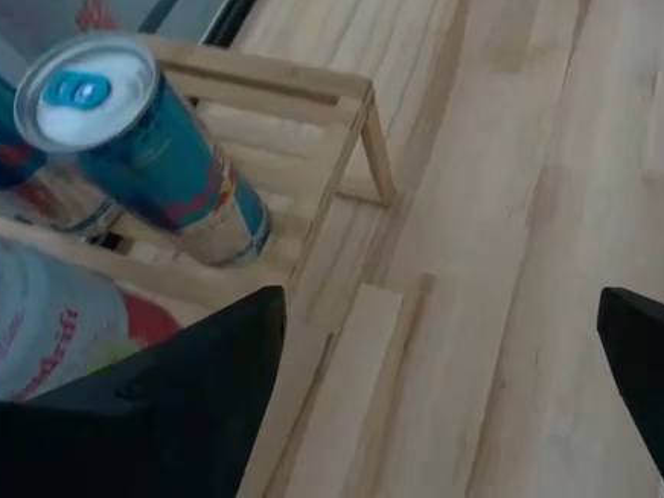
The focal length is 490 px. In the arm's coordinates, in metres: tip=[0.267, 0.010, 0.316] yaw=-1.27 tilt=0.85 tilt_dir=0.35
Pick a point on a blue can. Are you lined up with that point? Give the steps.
Blue can: pixel (146, 139)
Where the gripper would land, going straight down: (446, 444)
Gap right in the image ≈ -0.110 m
Gap up in the image ≈ 0.081 m
Image right, in the arm's axes = (cos(yaw), sin(yaw)) = (cos(-1.27), sin(-1.27)) = (0.296, -0.955)
Image up, in the arm's axes = (-sin(yaw), cos(yaw)) = (0.955, 0.296)
Move = gap right * image right + gap up * image up = -0.110 * (0.296, -0.955) + 0.081 * (0.955, 0.296) = (0.045, 0.129) m
Goal = tip + move = (0.267, 0.010) + (0.045, 0.129) = (0.312, 0.139) m
Length of the move = sqrt(0.045^2 + 0.129^2) = 0.137 m
Lined up (within 0.02 m)? 0.137 >= 0.02, so no
